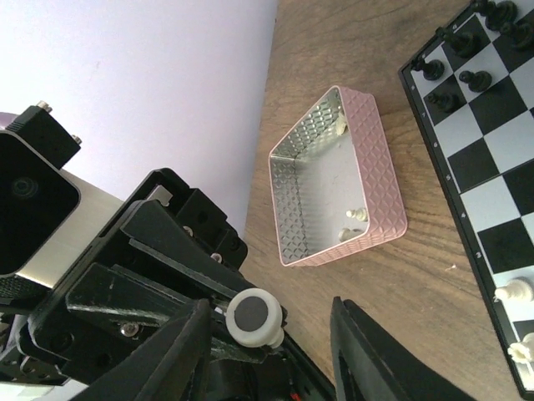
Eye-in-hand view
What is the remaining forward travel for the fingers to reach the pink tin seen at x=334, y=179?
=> Estimated 0.324 meters.
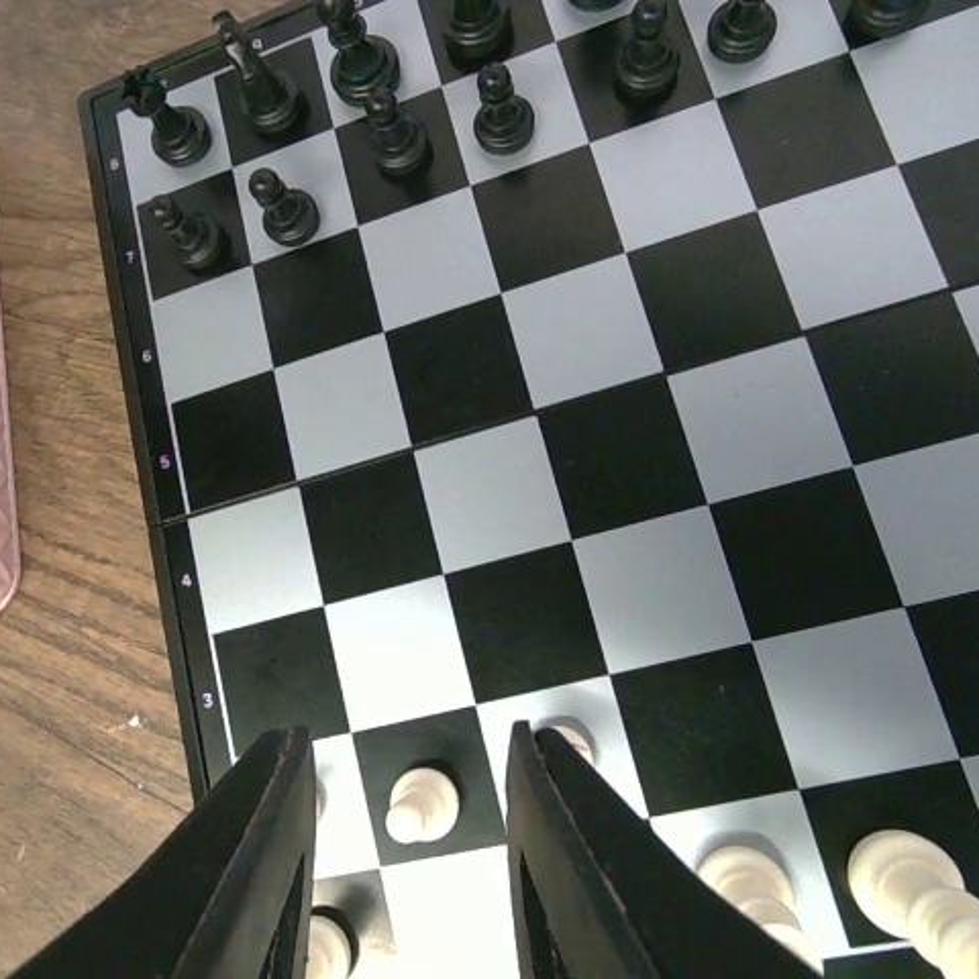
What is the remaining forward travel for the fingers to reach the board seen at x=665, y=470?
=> Estimated 0.098 meters.
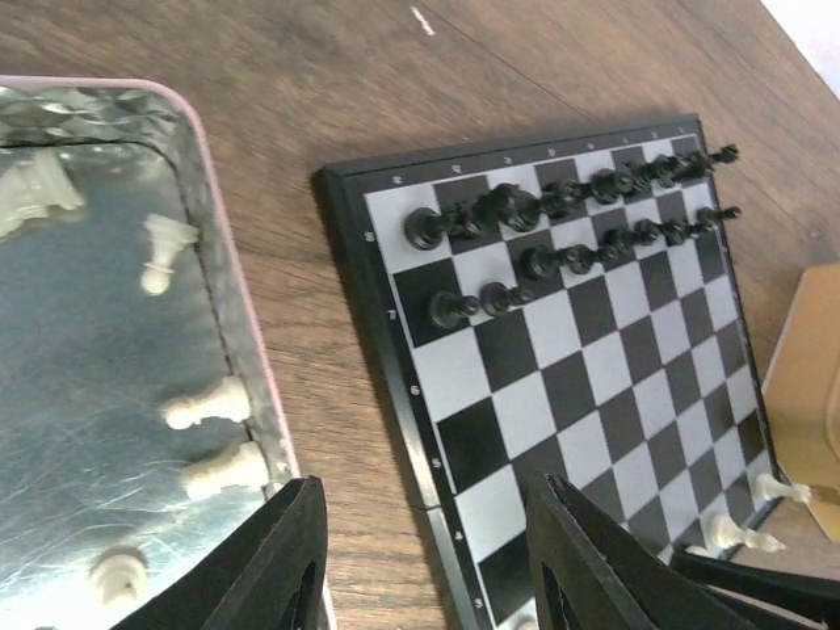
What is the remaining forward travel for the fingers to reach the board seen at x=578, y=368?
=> Estimated 0.154 meters.
